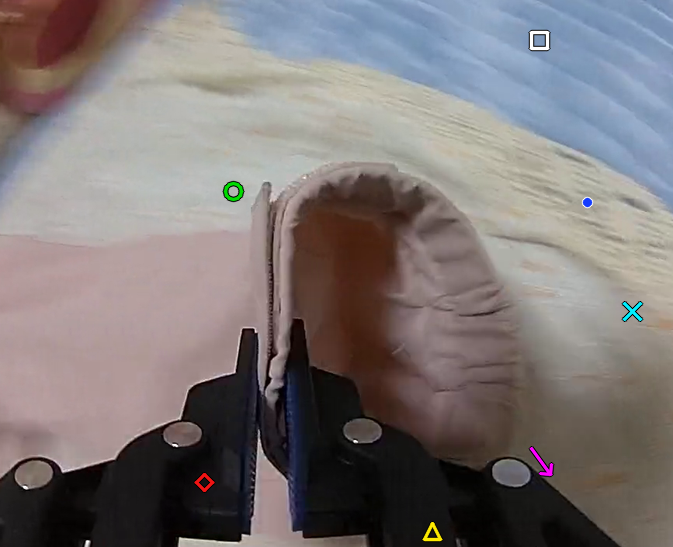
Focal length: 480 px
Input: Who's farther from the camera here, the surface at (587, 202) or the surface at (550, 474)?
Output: surface at (587, 202)
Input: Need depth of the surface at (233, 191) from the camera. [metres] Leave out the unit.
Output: 0.273
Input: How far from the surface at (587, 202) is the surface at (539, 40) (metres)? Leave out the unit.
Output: 0.091
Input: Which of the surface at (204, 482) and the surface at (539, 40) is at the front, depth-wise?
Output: surface at (204, 482)
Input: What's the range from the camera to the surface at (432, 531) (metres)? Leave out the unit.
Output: 0.058
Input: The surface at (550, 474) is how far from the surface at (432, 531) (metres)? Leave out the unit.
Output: 0.118
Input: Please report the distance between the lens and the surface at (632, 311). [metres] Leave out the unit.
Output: 0.153
